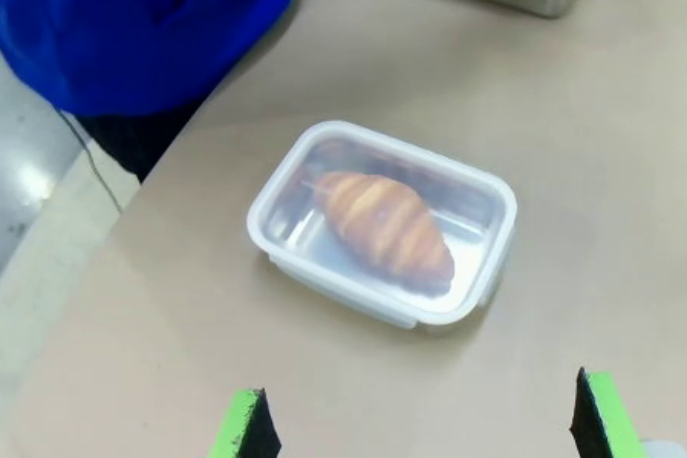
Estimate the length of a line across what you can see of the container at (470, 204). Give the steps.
Actual size ≈ 19.4 cm
Edges: (267, 183), (499, 270)
Apparent size = √((499 - 267)² + (270 - 183)²) = 248 px
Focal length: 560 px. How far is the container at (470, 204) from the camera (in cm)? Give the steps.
Distance from the camera = focal length × actual size / apparent size = 560 × 19.4 / 248 = 43.8 cm
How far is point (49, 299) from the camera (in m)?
1.42
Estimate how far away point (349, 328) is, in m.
0.44
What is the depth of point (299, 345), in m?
0.43
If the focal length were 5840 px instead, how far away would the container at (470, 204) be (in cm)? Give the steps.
Distance from the camera = focal length × actual size / apparent size = 5840 × 19.4 / 248 = 456.8 cm
